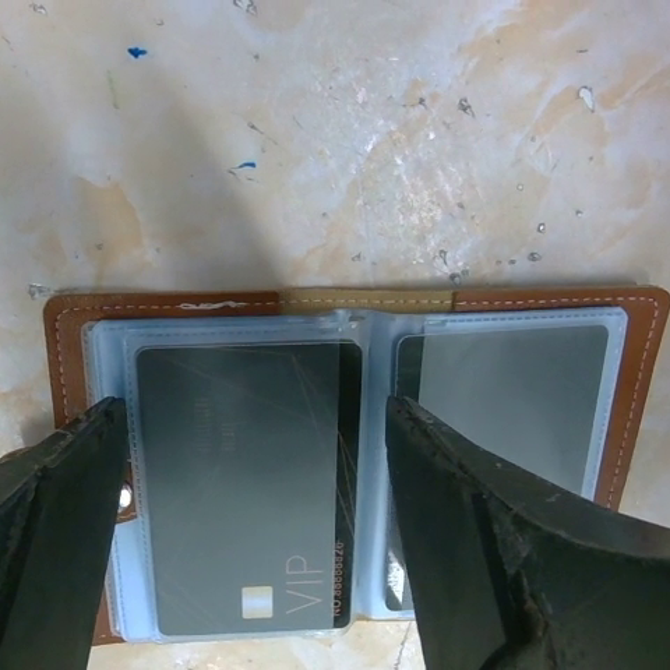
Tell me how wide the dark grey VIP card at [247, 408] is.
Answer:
Roughly 53 millimetres
